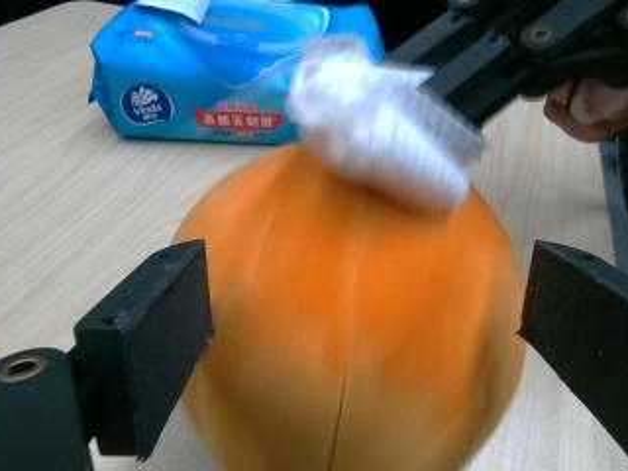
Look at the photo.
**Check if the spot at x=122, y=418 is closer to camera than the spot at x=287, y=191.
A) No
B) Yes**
B)

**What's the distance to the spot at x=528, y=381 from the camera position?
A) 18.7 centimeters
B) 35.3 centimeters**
A)

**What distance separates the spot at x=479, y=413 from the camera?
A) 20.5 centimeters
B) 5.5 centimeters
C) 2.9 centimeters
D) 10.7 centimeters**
D)

